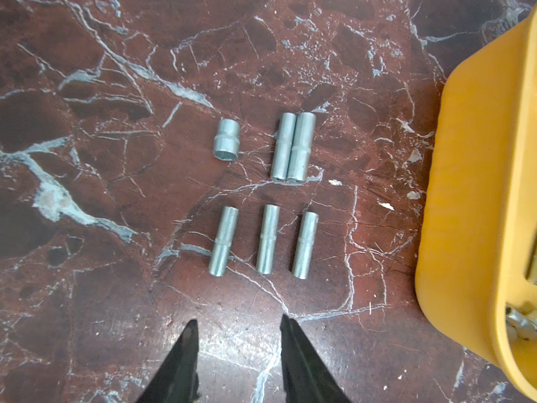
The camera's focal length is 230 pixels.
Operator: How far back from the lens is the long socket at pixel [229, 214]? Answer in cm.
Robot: Approximately 15.7cm
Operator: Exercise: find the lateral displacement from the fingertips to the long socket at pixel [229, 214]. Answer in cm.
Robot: Left: 0.8cm
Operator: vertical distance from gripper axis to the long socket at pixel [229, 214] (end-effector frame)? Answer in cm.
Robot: Up: 0.9cm
